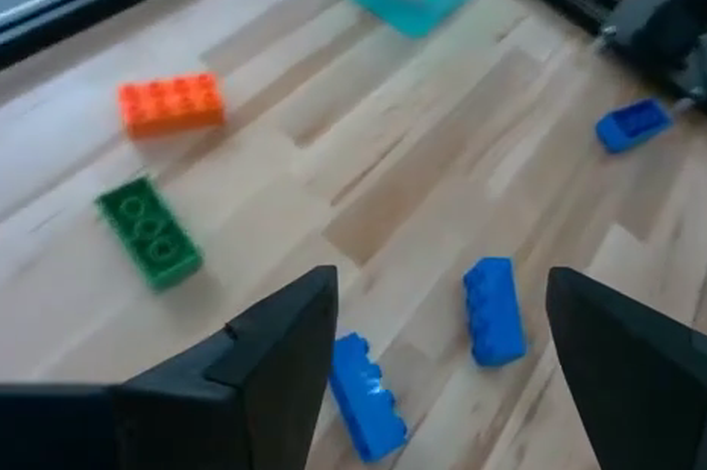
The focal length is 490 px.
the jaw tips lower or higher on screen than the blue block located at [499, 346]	higher
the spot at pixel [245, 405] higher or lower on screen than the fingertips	lower
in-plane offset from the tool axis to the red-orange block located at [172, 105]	17 cm to the left, 1 cm up
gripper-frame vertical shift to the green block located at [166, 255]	7 cm down
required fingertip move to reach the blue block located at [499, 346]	5 cm to the right, 13 cm down, 15 cm forward
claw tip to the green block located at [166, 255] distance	23 cm
